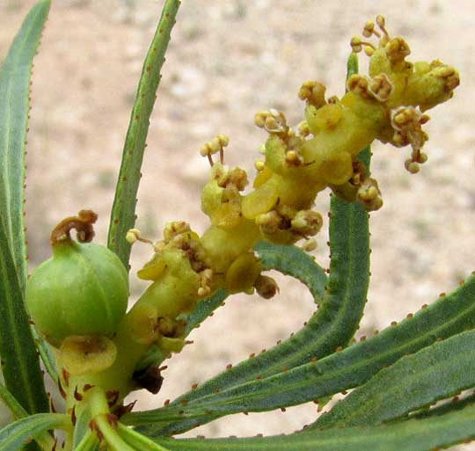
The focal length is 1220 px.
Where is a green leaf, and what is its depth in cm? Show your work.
Position in the image: (319, 326)
Edges: (166, 434), (369, 152)
Apparent size = sqrt((369 - 166)^2 + (434 - 152)^2) = 347 px
Physical size ≈ 2.9 cm
Distance = focal length * physical size / apparent size = 1220 * 2.9 / 347 = 10.2 cm
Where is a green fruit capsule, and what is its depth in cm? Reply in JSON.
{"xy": [77, 286], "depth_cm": 8.8}
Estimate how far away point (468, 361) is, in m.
0.085
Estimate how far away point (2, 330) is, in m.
0.097
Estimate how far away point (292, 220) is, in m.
0.091
